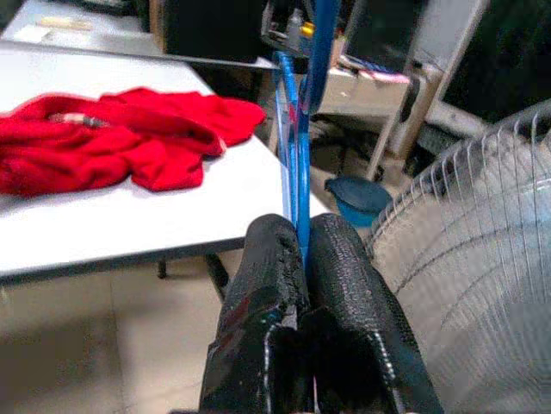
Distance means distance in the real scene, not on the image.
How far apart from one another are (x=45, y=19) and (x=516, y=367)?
123.7cm

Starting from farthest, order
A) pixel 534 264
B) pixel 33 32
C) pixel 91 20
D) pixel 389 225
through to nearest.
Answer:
pixel 91 20, pixel 33 32, pixel 389 225, pixel 534 264

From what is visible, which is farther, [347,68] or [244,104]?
[347,68]

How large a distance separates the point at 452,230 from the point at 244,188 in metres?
0.257

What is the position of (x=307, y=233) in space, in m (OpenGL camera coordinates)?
(0.008, -0.008, -0.085)

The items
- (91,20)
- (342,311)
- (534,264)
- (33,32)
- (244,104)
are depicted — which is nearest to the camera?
(342,311)

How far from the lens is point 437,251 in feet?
0.701

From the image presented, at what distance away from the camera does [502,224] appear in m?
0.182

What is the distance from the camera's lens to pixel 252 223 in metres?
0.086

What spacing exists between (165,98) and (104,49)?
45.9 cm

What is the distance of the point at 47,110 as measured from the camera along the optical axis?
16.04 inches

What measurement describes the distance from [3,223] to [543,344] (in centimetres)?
38.1

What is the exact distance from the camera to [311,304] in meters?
0.069

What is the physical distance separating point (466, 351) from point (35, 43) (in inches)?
39.28

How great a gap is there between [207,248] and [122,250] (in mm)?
75

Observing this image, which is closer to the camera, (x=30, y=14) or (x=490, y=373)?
(x=490, y=373)

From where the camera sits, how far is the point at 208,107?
59.1 centimetres

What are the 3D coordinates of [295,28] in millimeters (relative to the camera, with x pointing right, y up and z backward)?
(65, 551, -1106)

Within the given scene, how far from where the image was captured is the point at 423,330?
0.221 m

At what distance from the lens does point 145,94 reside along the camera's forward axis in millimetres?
586

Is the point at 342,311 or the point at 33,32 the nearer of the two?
the point at 342,311

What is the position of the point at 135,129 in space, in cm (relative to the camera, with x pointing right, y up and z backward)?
(-17.4, 9.0, -43.1)

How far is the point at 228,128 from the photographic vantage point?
1.799 ft
